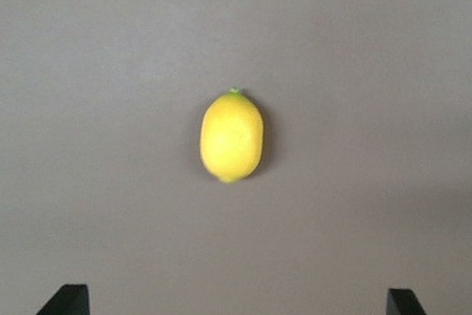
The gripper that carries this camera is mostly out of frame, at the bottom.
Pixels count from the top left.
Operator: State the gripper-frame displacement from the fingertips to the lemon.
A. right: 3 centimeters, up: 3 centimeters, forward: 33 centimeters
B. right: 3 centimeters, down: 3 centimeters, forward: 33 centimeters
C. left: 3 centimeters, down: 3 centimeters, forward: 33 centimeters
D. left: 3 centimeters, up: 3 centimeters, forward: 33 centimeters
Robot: D
